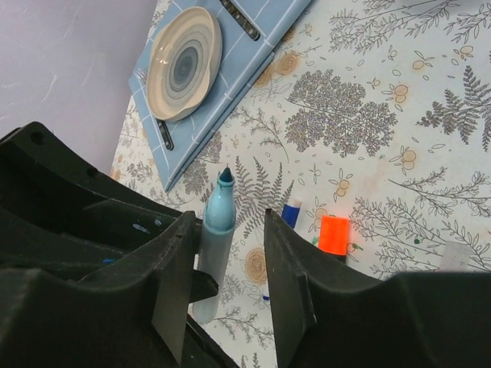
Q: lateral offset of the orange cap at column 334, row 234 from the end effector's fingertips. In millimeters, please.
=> right by 91 mm
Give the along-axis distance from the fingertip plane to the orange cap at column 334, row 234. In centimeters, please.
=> 6.2 cm
